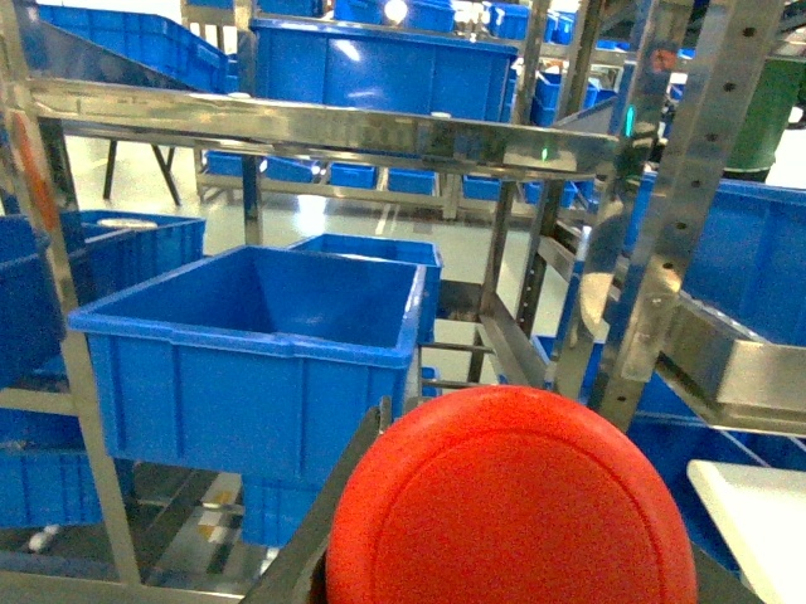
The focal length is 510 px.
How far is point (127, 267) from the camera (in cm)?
99.6
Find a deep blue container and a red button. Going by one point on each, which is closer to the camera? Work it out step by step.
Deep blue container: at (252, 366), depth ~ 50.2 cm
Red button: at (510, 515), depth ~ 6.2 cm
Compare the depths: 6.2 < 50.2
Closer: red button
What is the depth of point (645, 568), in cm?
6.0
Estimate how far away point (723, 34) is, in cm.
49.6
